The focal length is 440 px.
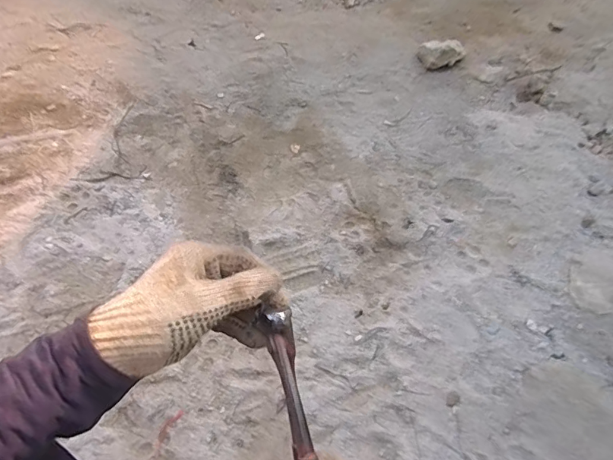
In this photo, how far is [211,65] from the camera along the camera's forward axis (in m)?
1.064

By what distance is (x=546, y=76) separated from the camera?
3.361ft

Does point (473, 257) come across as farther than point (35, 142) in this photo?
No

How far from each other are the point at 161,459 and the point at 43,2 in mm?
1167

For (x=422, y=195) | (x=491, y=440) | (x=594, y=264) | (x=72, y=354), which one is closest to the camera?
(x=72, y=354)

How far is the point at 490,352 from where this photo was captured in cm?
70.6

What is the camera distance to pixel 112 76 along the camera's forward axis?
1.030m

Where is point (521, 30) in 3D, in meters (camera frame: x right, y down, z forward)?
(0.549, -0.508, 1.131)

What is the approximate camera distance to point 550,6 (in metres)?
1.192

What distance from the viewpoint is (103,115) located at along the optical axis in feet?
3.224

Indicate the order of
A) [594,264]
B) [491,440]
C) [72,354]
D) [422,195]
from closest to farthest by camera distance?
[72,354] → [491,440] → [594,264] → [422,195]

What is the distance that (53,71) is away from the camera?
3.397 ft

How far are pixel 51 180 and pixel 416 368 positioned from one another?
30.87 inches

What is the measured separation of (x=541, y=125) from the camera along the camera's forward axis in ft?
3.121

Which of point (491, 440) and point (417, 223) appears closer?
point (491, 440)

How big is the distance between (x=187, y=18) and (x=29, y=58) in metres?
0.396

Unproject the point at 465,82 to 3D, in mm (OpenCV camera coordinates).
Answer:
(369, -343, 1029)

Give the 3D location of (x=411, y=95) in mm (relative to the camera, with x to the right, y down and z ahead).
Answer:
(242, -307, 1017)

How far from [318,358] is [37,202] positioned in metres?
0.628

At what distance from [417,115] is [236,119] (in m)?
0.400

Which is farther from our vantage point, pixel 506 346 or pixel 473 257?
pixel 473 257

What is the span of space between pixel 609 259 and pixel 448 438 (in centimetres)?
41.6

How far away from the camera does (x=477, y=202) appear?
849 millimetres
